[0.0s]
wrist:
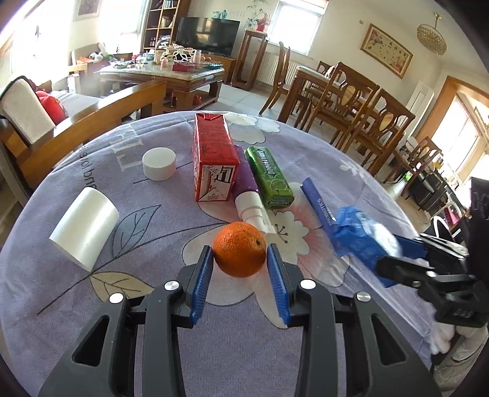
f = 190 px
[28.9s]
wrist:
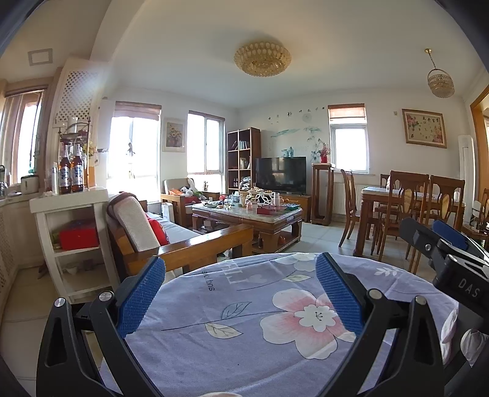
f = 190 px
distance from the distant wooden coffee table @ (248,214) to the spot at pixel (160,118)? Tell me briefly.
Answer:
Straight line: 2.571 meters.
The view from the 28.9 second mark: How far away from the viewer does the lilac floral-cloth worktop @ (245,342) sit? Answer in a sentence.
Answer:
The depth is 0.186 meters.
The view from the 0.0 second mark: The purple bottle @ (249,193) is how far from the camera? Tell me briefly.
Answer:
0.150 meters or so.
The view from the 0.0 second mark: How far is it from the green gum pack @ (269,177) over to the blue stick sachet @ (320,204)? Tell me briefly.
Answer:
Around 0.059 meters.
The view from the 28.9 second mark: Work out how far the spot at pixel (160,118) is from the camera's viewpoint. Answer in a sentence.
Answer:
I'd estimate 3.088 meters.
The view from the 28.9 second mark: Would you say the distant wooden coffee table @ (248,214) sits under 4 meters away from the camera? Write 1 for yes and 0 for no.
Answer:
1
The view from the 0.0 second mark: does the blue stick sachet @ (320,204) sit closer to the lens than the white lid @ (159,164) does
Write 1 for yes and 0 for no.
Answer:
0
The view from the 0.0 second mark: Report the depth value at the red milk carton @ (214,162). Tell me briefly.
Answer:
Somewhere near 0.127 meters.
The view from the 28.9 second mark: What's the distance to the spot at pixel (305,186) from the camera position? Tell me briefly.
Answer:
Looks like 3.407 meters.
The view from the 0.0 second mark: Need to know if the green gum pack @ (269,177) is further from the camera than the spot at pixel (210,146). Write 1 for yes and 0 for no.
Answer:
1
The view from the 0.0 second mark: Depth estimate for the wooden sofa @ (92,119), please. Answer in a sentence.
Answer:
The depth is 0.487 meters.
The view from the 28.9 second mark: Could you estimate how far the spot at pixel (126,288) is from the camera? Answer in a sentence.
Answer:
It's 0.071 meters away.
